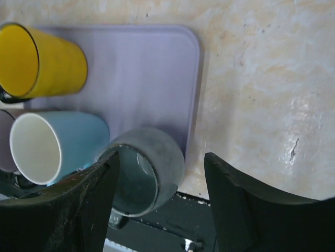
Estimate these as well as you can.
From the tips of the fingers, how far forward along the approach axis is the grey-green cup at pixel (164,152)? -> 41 mm ahead.
